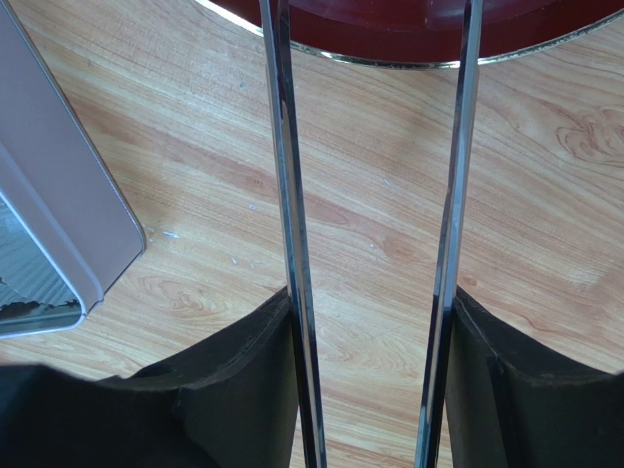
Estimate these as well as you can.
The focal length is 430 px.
1. How far apart are the fingertips and the dark red round plate located at (x=399, y=34)? No need to be exact.
11 cm in a straight line.
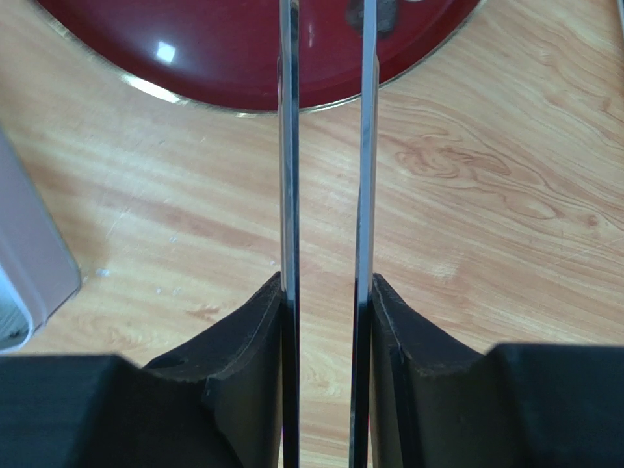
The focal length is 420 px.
2. How far apart are the fingertips and the red plate located at (x=197, y=46)? No need to be exact.
17 cm in a straight line.
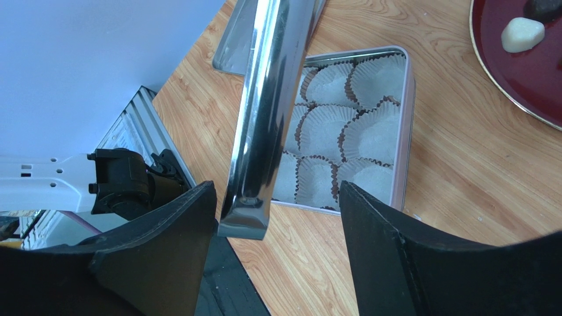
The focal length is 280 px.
3. How far apart are the fingertips and the metal tin located at (x=321, y=60)? No need to be exact.
25 cm in a straight line.
